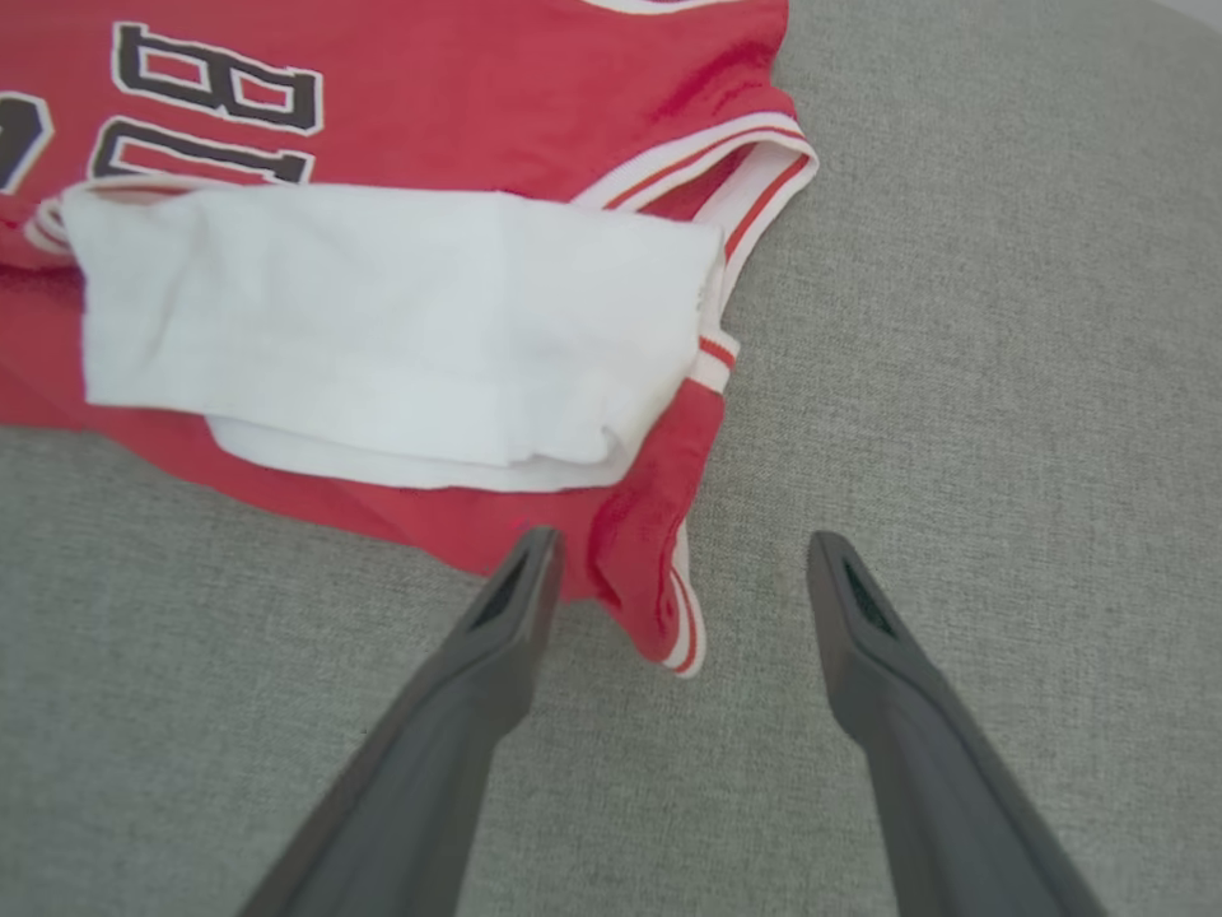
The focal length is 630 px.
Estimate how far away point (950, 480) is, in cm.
17.6
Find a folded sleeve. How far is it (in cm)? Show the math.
Pixel: (386, 317)
Endpoints: (83, 324), (697, 351)
Size in the image = √((697 - 83)² + (351 - 324)²) = 615 px
True size ≈ 11.4 cm
Depth = focal length · true size / size in the image = 630 · 11.4 / 615 = 11.7 cm
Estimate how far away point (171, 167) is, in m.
0.165
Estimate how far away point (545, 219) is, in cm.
13.0
